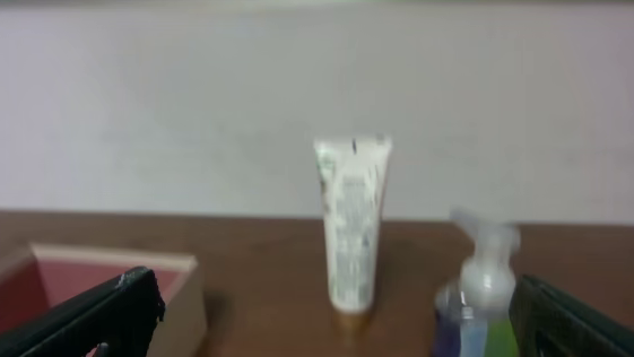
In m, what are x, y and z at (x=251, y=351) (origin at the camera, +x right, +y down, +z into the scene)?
(-0.067, 0.179, 0.384)

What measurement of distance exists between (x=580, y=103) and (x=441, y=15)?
265 mm

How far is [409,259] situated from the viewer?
540 mm

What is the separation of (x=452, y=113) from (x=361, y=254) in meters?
0.324

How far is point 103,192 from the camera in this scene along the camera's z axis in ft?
2.251

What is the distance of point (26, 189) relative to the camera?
2.291ft

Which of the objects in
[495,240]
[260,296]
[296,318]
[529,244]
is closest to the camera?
[495,240]

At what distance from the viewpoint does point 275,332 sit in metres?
0.408

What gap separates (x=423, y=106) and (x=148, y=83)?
0.449m

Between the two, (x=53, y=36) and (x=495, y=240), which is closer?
(x=495, y=240)

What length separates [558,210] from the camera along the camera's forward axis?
0.624 metres

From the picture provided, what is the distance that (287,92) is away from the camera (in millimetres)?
589

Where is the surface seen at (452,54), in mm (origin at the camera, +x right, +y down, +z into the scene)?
(208, -190, 549)

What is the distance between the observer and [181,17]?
1.847 feet

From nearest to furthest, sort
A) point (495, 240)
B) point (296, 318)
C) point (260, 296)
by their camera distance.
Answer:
point (495, 240) → point (296, 318) → point (260, 296)

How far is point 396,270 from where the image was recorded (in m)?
0.513

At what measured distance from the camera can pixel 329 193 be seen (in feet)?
1.205

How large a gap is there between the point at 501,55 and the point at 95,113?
67.0 centimetres

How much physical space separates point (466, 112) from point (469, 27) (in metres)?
0.129

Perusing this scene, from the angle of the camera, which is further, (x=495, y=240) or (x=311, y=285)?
(x=311, y=285)

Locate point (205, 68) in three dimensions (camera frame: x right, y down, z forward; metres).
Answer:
(-0.179, -0.177, 0.587)

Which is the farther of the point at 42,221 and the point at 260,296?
the point at 42,221

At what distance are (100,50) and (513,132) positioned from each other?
0.683 m
